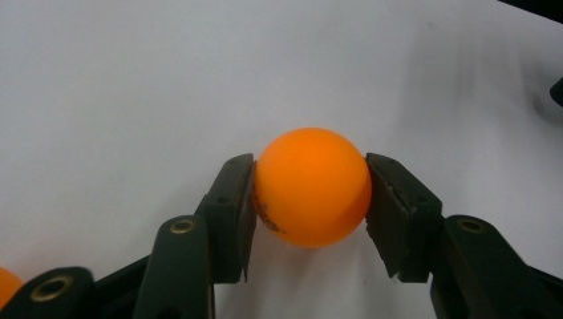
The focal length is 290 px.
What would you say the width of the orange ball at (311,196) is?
~33 millimeters

